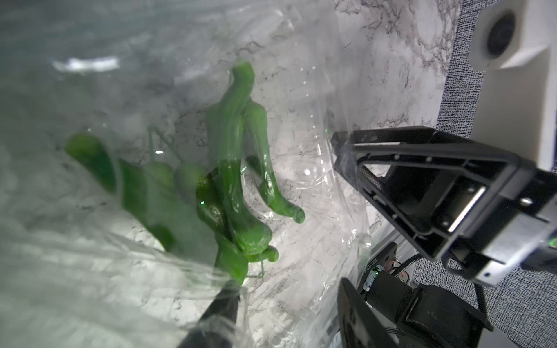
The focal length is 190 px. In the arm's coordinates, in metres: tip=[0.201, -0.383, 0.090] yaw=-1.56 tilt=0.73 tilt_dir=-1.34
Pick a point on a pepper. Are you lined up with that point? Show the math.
Pepper: at (291, 208)
Going straight down, the gripper lands at: (221, 224)
Gap right in the picture ~ 0.059 m
Gap up in the picture ~ -0.002 m
Picture right, in the arm's axes = (cos(yaw), sin(yaw)) = (cos(-1.56), sin(-1.56)) = (0.011, -1.000)
Picture up, in the arm's axes = (-sin(yaw), cos(yaw)) = (1.000, 0.011)
Move = gap right * picture right + gap up * picture up = 0.059 * (0.011, -1.000) + (-0.002) * (1.000, 0.011) = (-0.001, -0.059) m
Target = tip + move = (0.201, -0.383) + (-0.001, -0.059) = (0.200, -0.442) m
Length of the move = sqrt((-0.001)**2 + (-0.059)**2) = 0.059 m
Lined up (within 0.02 m)? 0.059 >= 0.02, so no
